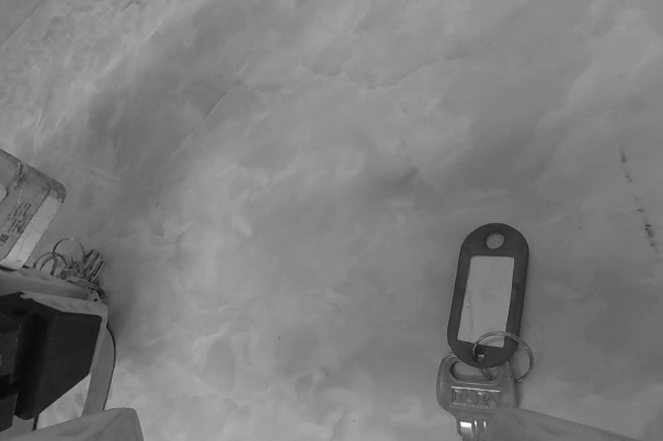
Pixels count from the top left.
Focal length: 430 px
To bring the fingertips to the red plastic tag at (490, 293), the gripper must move 5.9 cm to the right, 0.2 cm up and 5.6 cm forward.
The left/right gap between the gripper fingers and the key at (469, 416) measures 5.0 cm to the right.
